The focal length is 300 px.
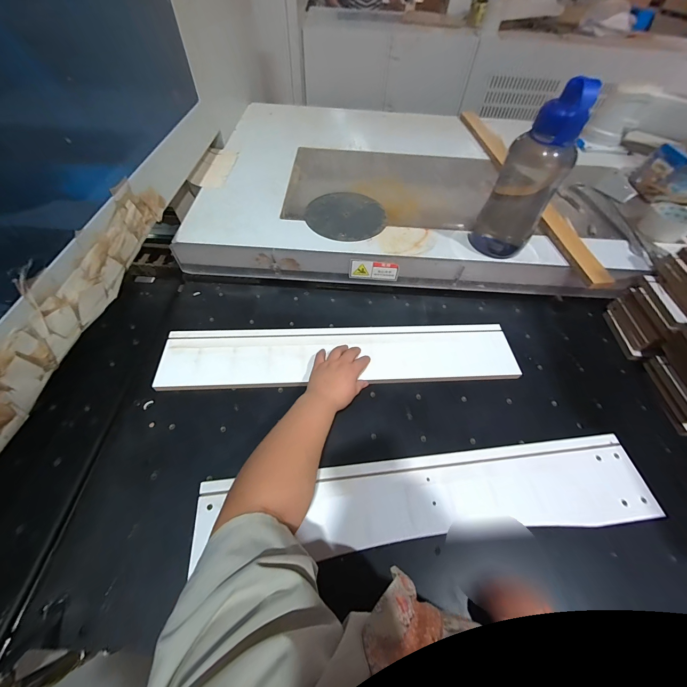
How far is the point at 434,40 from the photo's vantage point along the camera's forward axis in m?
1.665

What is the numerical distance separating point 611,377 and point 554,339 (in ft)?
0.382

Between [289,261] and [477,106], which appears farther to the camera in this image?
[477,106]

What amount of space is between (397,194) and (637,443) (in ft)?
2.229

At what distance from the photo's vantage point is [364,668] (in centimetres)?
19.8

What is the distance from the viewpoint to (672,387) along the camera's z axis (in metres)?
0.528

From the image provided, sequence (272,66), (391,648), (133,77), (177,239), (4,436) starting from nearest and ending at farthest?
(391,648) → (4,436) → (177,239) → (133,77) → (272,66)

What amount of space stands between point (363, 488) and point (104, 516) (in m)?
0.374

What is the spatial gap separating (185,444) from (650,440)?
0.779 metres

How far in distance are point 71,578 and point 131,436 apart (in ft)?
0.607

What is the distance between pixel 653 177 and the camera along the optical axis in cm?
71.8

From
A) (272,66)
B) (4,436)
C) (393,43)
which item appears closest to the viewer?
(4,436)

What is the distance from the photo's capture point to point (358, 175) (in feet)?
2.514

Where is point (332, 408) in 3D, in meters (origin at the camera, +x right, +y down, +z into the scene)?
(-0.016, 0.099, 0.452)

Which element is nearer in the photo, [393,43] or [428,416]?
[428,416]

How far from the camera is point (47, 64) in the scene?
0.770 m

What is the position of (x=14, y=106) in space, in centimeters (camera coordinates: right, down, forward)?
(-79.8, -57.5, 72.7)

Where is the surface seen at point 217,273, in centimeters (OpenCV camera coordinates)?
(-27.1, -15.0, 64.6)

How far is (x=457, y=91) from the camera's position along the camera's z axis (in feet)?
5.955

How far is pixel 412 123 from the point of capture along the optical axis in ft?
3.169

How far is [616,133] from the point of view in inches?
32.41

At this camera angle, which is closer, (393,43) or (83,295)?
(83,295)

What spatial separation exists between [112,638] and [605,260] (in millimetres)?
1019
